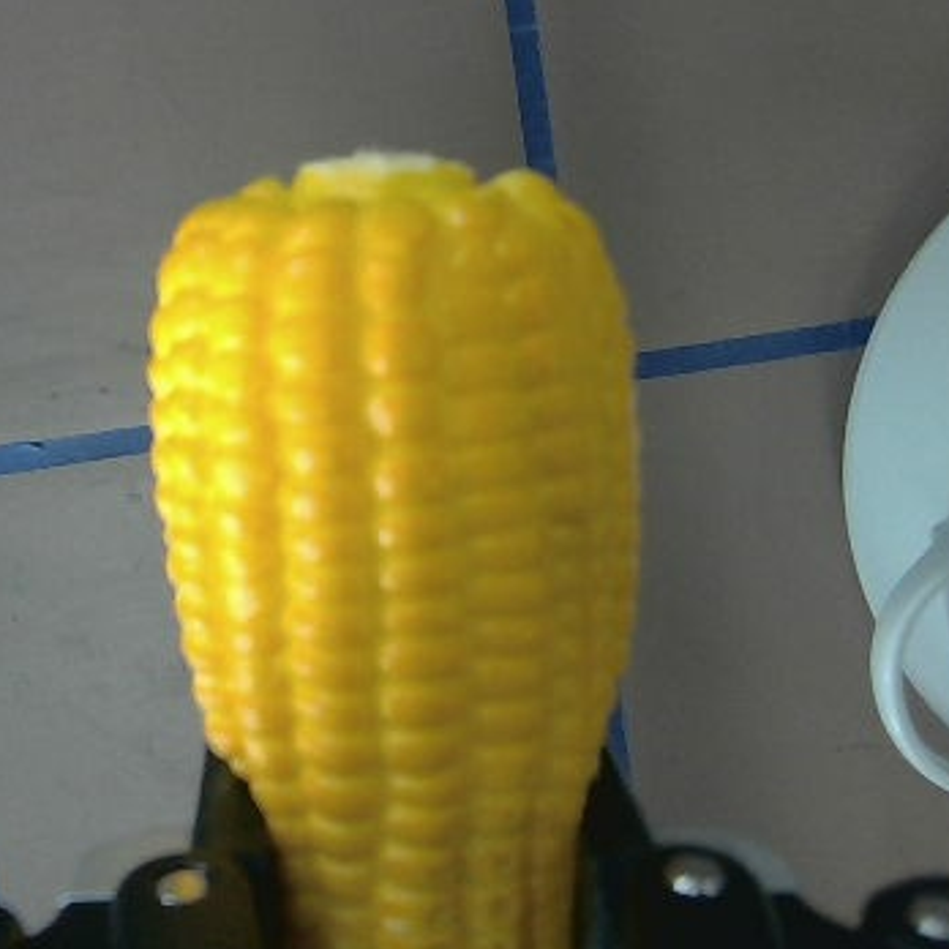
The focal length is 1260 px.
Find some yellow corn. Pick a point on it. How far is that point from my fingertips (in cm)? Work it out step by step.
Where the fingertips would meet: pixel (396, 773), depth ≈ 16.0 cm
Yellow corn: pixel (391, 369), depth ≈ 11.4 cm
Ahead = object depth − fingertip depth = 11.4 − 16.0 = -4.6 cm
Right of the fingertips ≈ -0.4 cm
Down from the fingertips ≈ -5.3 cm
Straight-line distance = √(ahead² + right² + down²) = √((-4.6)² + (-0.4)² + (-5.3)²) = 7.0 cm
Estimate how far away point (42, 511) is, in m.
0.45
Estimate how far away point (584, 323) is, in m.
0.12
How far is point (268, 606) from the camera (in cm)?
12.1
